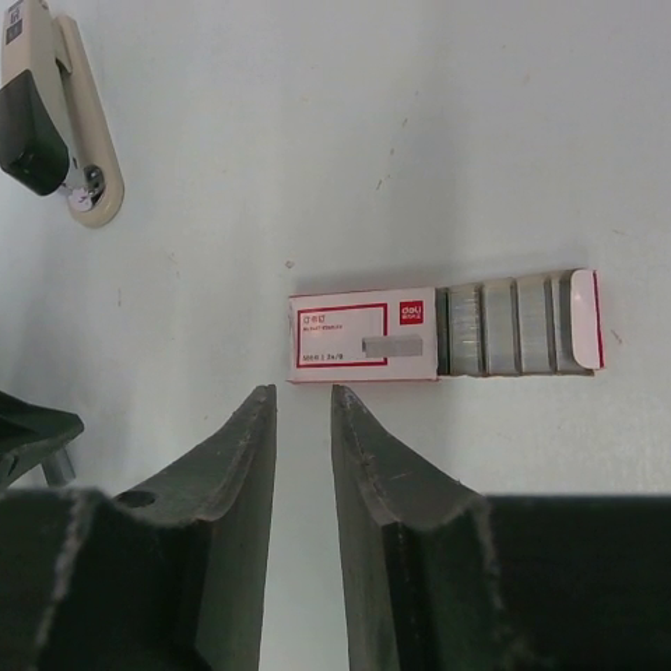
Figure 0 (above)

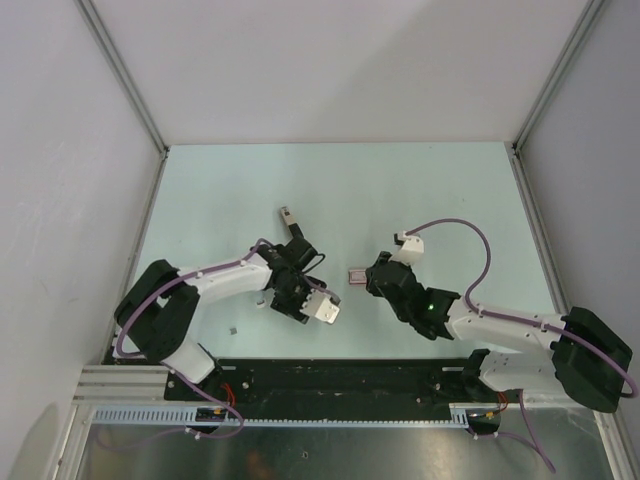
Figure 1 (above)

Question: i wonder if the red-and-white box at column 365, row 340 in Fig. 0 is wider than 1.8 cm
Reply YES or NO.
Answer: YES

